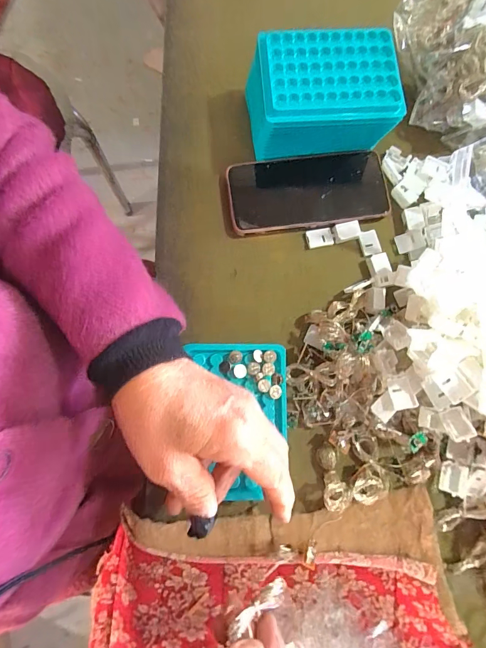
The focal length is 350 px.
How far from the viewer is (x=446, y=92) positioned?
0.355 m

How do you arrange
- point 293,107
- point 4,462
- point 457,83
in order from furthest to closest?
point 457,83 > point 293,107 > point 4,462

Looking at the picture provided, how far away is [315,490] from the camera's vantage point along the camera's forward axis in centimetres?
34.0

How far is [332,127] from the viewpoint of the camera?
32.8cm

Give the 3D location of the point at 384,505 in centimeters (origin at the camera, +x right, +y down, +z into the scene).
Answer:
(12.8, 16.5, 32.9)

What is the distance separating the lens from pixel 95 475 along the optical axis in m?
0.351

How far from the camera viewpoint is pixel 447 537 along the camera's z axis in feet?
1.113

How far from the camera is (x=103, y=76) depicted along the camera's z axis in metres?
1.187

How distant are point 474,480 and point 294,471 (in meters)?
0.159

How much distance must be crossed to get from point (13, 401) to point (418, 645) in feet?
1.257

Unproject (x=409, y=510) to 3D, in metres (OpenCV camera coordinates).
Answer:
(0.150, 0.167, 0.326)

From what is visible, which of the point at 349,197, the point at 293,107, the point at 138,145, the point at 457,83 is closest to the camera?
the point at 293,107

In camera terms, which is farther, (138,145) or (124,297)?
(138,145)

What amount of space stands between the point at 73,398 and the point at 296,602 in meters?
0.258

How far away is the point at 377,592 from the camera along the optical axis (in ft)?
1.044

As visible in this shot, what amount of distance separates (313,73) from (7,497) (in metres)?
0.413

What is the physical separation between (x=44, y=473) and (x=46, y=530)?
5.2 cm

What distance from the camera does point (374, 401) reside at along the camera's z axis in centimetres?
31.3

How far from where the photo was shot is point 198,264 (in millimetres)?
365

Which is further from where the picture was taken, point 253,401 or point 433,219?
point 433,219

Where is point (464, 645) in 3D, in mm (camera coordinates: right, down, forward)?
(189, 274, 314)

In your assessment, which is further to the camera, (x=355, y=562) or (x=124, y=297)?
(x=355, y=562)
